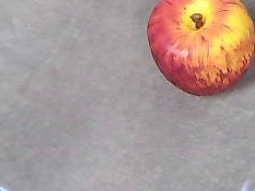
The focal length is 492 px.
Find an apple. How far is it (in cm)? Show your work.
Position in the image: (202, 38)
Edge pixels: (155, 62), (249, 15)
Apparent size = sqrt((249 - 155)^2 + (62 - 15)^2) = 105 px
Actual size: about 6.6 cm
Depth = focal length * actual size / apparent size = 492 * 6.6 / 105 = 30.9 cm
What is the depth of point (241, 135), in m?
0.346
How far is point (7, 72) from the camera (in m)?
0.446
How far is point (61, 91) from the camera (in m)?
0.417
